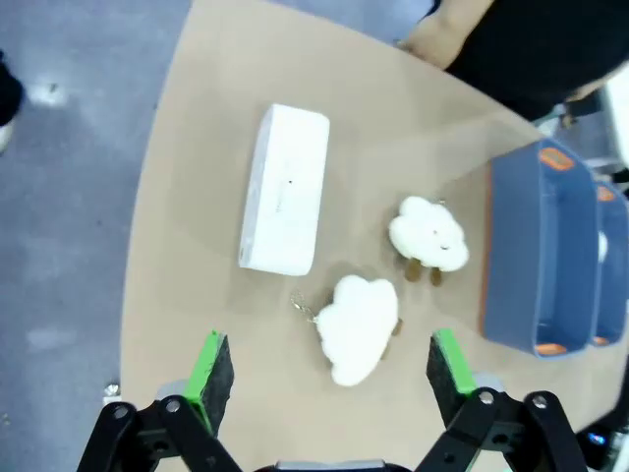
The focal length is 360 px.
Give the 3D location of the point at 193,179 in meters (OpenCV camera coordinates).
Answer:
(-0.110, -0.056, 0.309)

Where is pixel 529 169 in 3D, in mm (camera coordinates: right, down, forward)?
(266, -89, 380)

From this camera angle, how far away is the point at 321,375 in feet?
1.137

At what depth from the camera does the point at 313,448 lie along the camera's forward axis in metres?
0.338

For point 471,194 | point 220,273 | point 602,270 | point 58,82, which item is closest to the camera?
point 220,273

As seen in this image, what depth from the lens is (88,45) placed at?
3.346 feet

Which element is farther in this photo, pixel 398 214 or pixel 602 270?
pixel 602 270

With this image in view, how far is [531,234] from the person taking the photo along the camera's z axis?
1.211ft

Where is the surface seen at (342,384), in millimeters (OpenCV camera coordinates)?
(30, 151, 354)

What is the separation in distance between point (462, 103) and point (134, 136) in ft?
3.509

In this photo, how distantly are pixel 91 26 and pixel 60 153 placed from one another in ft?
1.784

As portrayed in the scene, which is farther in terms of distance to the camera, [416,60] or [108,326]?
[108,326]

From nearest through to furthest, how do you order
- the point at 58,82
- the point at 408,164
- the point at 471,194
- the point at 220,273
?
the point at 220,273 < the point at 408,164 < the point at 471,194 < the point at 58,82

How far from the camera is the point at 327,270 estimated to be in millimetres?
355

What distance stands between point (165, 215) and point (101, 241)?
0.943 meters

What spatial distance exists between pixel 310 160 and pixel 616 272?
2.204ft

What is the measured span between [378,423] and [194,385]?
0.333 metres

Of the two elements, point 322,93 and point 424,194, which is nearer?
point 322,93

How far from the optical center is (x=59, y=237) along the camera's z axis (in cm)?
98.4

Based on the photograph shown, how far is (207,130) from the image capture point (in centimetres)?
31.6

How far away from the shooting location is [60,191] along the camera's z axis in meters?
0.989

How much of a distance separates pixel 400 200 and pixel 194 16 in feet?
1.016

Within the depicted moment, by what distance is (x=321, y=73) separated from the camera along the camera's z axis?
0.367 metres
